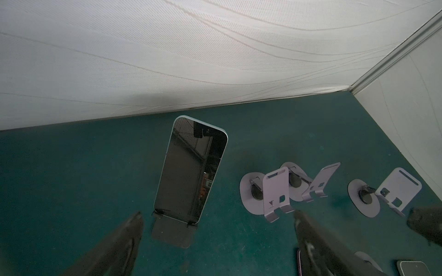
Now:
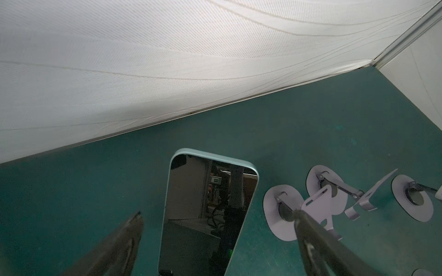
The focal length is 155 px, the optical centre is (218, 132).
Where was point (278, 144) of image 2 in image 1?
[259, 141]
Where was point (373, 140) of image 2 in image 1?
[339, 149]
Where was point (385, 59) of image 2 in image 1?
[359, 86]
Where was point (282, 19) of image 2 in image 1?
[265, 44]
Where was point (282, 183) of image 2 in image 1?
[257, 171]
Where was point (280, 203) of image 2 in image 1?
[253, 185]
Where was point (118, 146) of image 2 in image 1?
[129, 125]
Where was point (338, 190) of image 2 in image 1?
[302, 181]
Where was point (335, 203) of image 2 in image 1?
[297, 191]
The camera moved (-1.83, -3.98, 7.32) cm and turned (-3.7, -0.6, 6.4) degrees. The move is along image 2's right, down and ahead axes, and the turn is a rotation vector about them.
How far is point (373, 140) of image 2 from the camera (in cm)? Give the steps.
In image 1: (339, 149)
Lens distortion: small
Without the rotation = (339, 149) rotated by (3.7, 0.6, -6.4) degrees = (342, 125)
Disparity in x = 342 - 373 = -31 px
Pixels from centre = 342 - 218 = 124 px
Depth = (focal length * move right - pixels from centre * move ahead) / disparity = (155 * (-1.83) - 124 * 7.32) / (-31) = (-283.65 - 907.68) / (-31) = -1191.33 / (-31) = 38.4 cm
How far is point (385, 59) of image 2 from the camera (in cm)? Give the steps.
In image 1: (359, 86)
Lens distortion: small
Without the rotation = (359, 86) rotated by (3.7, 0.6, -6.4) degrees = (359, 58)
Disparity in x = 359 - 385 = -26 px
Pixels from centre = 359 - 218 = 141 px
Depth = (focal length * move right - pixels from centre * move ahead) / disparity = (155 * (-1.83) - 141 * 7.32) / (-26) = (-283.65 - 1032.12) / (-26) = -1315.77 / (-26) = 50.6 cm
